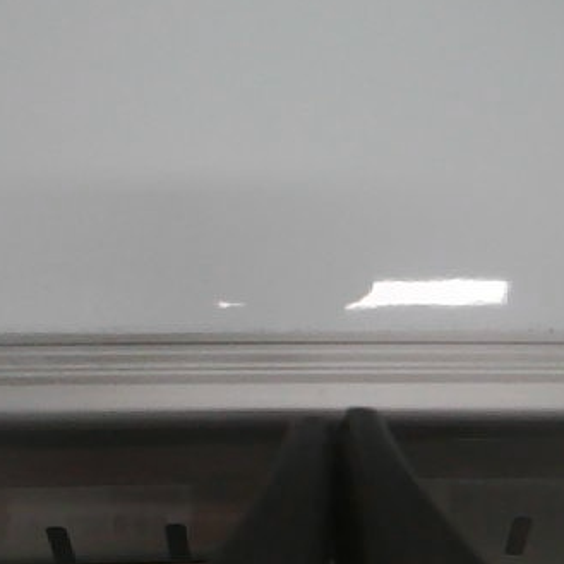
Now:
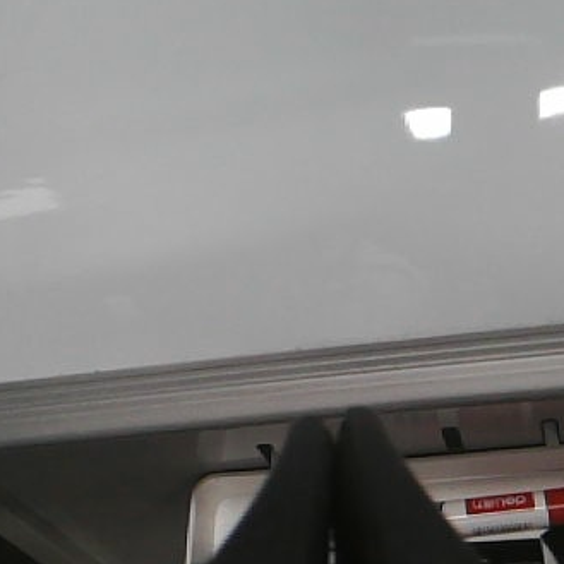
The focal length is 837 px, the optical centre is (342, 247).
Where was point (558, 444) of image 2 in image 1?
out of view
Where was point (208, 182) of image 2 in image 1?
out of view
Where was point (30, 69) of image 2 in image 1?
out of view
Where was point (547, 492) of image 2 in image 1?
out of view
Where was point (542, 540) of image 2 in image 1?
out of view
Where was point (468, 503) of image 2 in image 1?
out of view
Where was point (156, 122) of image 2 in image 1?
out of view
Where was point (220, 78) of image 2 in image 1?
out of view
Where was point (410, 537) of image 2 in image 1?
on the gripper
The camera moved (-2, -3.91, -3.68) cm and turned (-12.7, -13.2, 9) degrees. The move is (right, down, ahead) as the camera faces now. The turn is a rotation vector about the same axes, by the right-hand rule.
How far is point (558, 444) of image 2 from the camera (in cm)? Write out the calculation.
Same point in image 1: out of view, so can't triangulate
Estimated depth ≈ 34.8 cm
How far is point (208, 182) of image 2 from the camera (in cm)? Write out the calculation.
Same point in image 1: out of view, so can't triangulate
Estimated depth ≈ 25.9 cm
